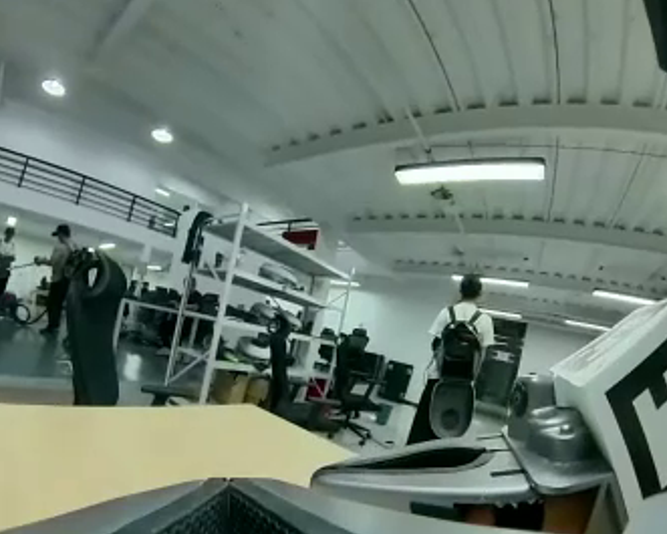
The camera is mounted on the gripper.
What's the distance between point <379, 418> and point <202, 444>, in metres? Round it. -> About 4.13 m
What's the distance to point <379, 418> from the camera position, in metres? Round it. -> About 4.15 m
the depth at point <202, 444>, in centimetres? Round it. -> About 54 cm
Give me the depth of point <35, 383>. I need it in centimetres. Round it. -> About 138 cm
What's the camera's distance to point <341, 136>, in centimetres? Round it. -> About 276 cm
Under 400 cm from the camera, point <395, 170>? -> Yes
